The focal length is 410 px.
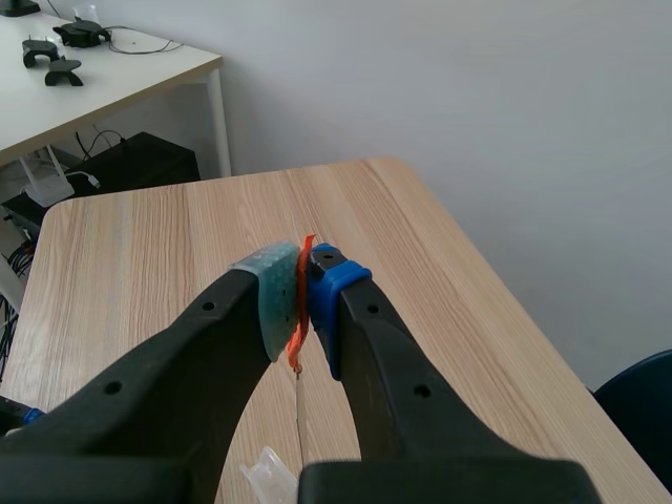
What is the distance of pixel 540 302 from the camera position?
104.5 cm

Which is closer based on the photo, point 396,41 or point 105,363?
point 105,363

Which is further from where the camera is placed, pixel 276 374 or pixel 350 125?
pixel 350 125

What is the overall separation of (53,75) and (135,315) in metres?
0.689

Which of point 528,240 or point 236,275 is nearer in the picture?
point 236,275

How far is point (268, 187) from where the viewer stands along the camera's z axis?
26.70 inches

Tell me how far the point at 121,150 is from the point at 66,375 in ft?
2.921

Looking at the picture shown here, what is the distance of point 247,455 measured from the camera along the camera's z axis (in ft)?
1.273

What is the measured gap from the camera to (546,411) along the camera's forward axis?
0.446 meters

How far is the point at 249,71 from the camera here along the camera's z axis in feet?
3.432

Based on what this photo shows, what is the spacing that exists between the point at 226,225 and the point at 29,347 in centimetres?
27.6

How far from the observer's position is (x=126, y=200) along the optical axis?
628 millimetres

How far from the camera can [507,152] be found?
861mm

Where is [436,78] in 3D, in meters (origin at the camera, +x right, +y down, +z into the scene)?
(0.192, -0.353, 0.840)

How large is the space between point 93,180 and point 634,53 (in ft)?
3.842

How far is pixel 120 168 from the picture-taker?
3.573ft

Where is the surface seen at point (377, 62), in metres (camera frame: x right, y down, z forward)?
(0.075, -0.403, 0.879)
